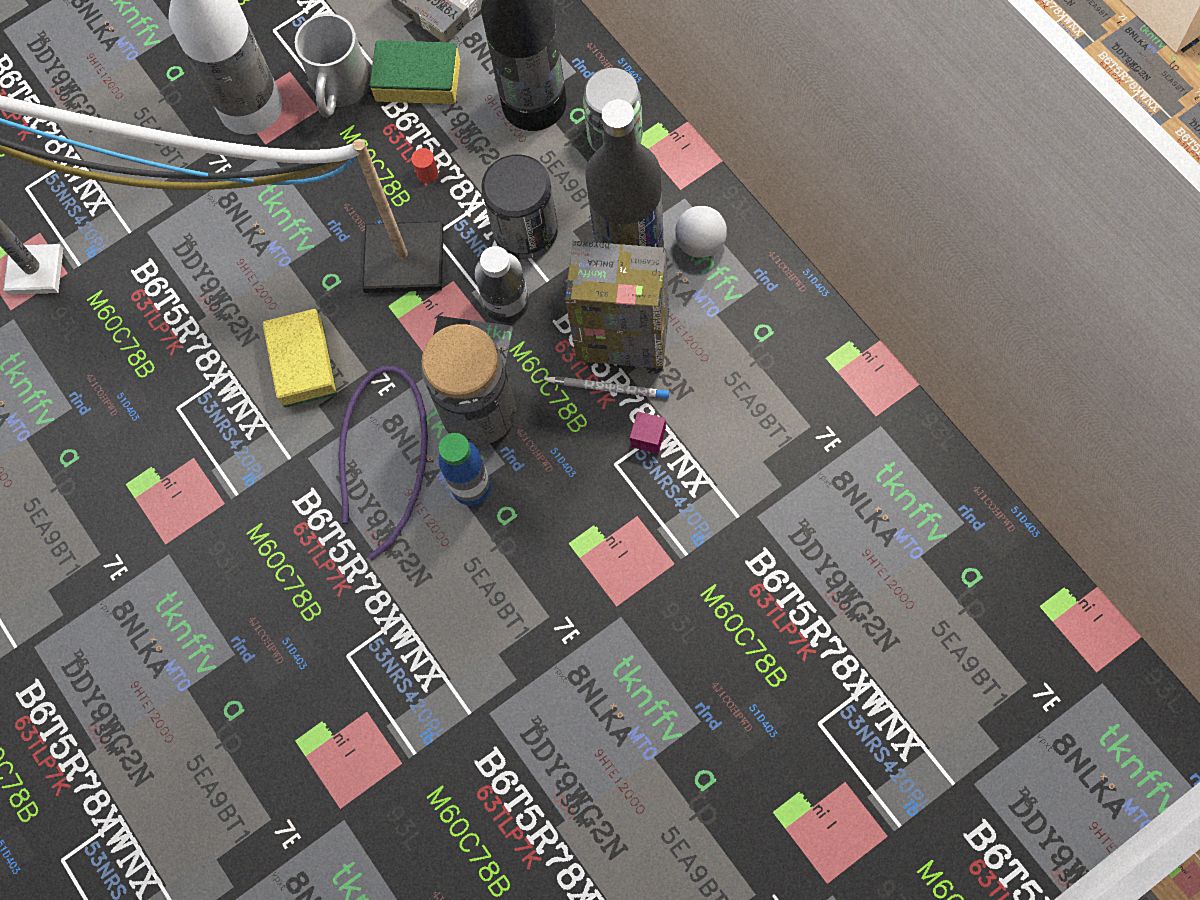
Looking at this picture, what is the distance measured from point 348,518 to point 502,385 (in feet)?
0.758

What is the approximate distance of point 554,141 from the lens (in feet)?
5.924

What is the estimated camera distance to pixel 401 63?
5.940 ft

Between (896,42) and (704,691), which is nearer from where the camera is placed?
(704,691)

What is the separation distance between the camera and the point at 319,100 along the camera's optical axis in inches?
69.53

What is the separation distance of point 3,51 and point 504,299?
72.5 cm

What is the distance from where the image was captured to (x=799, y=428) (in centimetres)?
167.5

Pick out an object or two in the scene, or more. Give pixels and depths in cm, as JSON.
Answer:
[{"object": "jar", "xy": [468, 383], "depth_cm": 154.9}, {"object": "bottle", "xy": [463, 469], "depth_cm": 157.3}]

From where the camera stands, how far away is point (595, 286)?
156.2 cm

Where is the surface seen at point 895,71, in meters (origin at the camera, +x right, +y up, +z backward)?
(0.358, 0.458, -1.900)

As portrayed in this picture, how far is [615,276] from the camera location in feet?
5.134

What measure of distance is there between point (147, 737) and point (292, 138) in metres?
0.701

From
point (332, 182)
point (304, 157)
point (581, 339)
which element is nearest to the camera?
point (304, 157)

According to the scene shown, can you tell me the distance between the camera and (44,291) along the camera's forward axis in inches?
69.78

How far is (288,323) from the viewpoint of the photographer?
1714 mm

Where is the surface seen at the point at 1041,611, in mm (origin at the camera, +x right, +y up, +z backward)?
(449, -164, -1596)

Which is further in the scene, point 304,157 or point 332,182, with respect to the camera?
point 332,182

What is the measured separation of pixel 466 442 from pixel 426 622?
0.676ft
